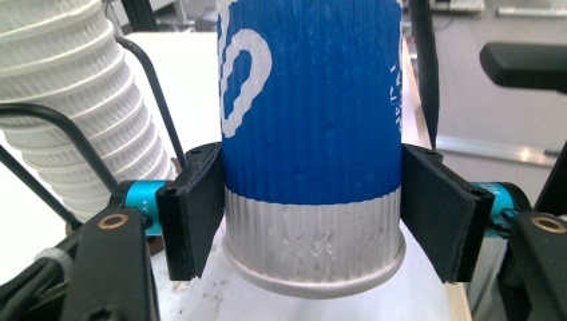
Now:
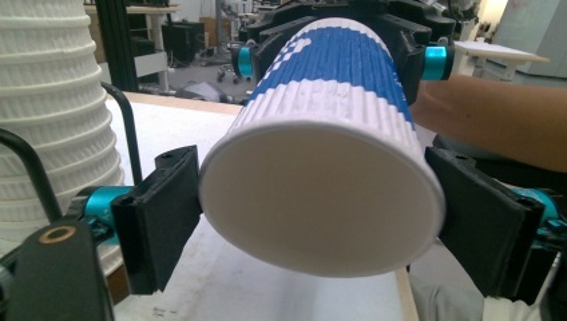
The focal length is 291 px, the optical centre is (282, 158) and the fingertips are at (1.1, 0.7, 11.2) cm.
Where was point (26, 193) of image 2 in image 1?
[76, 159]
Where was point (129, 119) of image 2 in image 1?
[151, 73]
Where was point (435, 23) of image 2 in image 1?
out of view
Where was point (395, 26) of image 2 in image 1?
out of view
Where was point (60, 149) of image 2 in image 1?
[94, 115]
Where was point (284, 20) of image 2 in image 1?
out of view
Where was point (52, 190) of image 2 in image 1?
[98, 155]
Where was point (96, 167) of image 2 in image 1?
[131, 127]
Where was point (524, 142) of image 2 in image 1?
out of view
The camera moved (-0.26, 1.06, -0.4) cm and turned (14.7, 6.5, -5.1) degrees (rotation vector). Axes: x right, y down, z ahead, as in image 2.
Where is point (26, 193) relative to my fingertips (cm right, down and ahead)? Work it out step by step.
In image 1: (76, 159)
Lens distortion: small
Corrected for the turn = (76, 159) rotated by (-14.7, -6.5, 5.1) degrees = (12, 217)
Parallax in y = 217 − 193 = 24 px
Pixels from centre = 217 − 158 = 59 px
Depth = (focal length × move down − pixels from centre × move ahead) ÷ parallax = (291 × 1.06 − 59 × (-0.4)) ÷ 24 = (308.46 − (-23.6)) ÷ 24 = 332.06 ÷ 24 = 13.8 cm
Right of the camera ≈ -12.3 cm
Down from the camera ≈ 1.6 cm
Offset = (right, down, depth) − fingertips = (-12.3, 1.6, 13.8) − (1.1, 0.7, 11.2) = (-13.4, 0.9, 2.6) cm
Is that point where the fingertips would close? no
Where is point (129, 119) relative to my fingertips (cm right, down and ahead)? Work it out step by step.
In image 1: (151, 73)
Lens distortion: small
Corrected for the turn = (151, 73) rotated by (-14.7, -6.5, 5.1) degrees = (121, 135)
Parallax in y = 135 − 119 = 16 px
Pixels from centre = 135 − 158 = -23 px
Depth = (focal length × move down − pixels from centre × move ahead) ÷ parallax = (291 × 1.06 − (-23) × (-0.4)) ÷ 16 = (308.46 − 9.2) ÷ 16 = 299.26 ÷ 16 = 18.7 cm
Right of the camera ≈ -10.0 cm
Down from the camera ≈ -2.5 cm
Offset = (right, down, depth) − fingertips = (-10.0, -2.5, 18.7) − (1.1, 0.7, 11.2) = (-11.1, -3.2, 7.5) cm
Is that point where the fingertips would close? no
